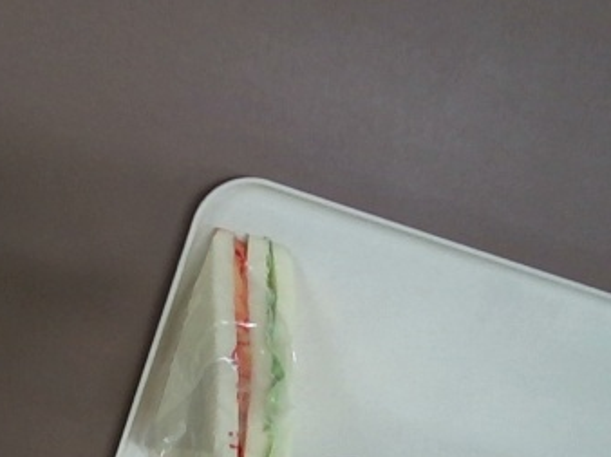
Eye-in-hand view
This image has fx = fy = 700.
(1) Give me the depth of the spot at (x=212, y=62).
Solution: Approximately 39.8 cm.
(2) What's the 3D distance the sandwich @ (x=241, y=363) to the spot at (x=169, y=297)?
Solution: Straight line: 6.1 cm.
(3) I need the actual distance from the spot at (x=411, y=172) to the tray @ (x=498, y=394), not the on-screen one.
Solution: Around 15.2 cm, point to point.
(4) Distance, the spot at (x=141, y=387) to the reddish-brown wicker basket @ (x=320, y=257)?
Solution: I'd need a view that shows the reddish-brown wicker basket, and this one doesn't.
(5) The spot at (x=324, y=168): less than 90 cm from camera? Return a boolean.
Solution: True
